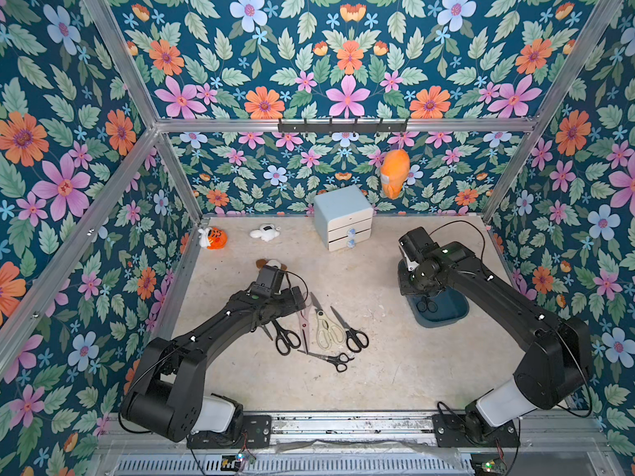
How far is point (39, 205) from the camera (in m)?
0.601
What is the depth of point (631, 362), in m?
0.682
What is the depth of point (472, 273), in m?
0.552
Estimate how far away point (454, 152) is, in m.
1.056
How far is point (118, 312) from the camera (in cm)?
83.1
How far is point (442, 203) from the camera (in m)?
1.229
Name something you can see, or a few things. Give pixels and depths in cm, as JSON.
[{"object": "black handled scissors", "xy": [356, 340], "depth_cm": 90.1}, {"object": "small thin black scissors", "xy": [340, 361], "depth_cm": 86.0}, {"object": "cream kitchen scissors", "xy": [328, 330], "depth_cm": 91.6}, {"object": "orange plush toy hanging", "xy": [396, 168], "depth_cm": 98.3}, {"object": "all black scissors", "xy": [286, 339], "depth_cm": 90.2}, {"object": "orange white plush toy", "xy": [212, 238], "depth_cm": 108.2}]
